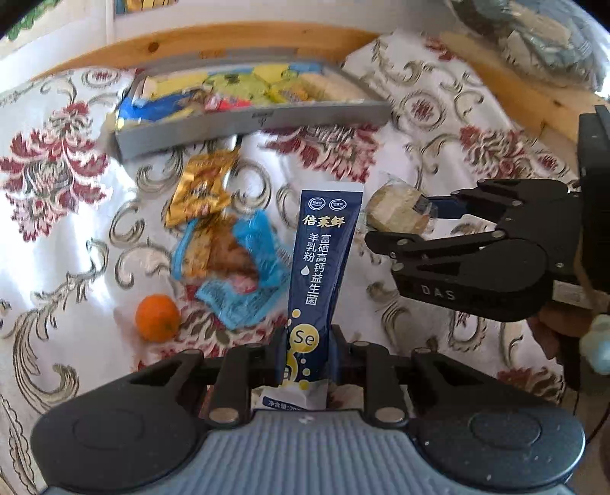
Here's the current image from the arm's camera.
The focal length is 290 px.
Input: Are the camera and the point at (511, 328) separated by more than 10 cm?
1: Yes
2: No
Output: 1
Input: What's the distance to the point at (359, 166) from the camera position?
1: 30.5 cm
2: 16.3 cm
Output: 1
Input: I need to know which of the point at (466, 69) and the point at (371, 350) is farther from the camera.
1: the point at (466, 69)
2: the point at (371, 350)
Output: 1
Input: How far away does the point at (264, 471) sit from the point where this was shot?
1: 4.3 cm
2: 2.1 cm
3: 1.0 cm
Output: 1
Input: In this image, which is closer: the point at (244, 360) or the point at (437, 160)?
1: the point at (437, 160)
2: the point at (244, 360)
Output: 2
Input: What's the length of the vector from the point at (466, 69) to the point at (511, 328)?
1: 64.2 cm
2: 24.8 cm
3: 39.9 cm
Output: 3
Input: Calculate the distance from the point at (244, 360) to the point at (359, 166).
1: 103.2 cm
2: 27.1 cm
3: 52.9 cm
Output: 2
